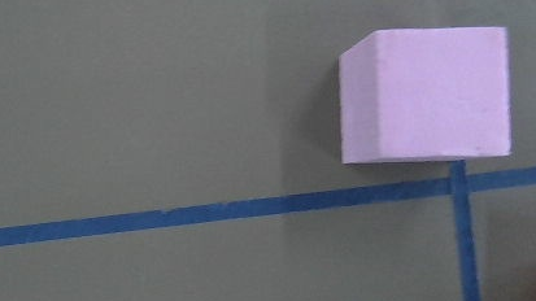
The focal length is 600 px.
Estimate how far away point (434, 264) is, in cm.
33.6
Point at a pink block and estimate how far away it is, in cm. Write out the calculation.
Pixel: (423, 90)
Edges: (342, 97), (508, 92)
Size in the image = √((508 − 342)² + (97 − 92)²) = 166 px
True size ≈ 8.0 cm
Depth = focal length × true size / size in the image = 600 × 8.0 / 166 = 28.9 cm
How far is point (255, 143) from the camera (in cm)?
33.5
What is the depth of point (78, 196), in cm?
33.1
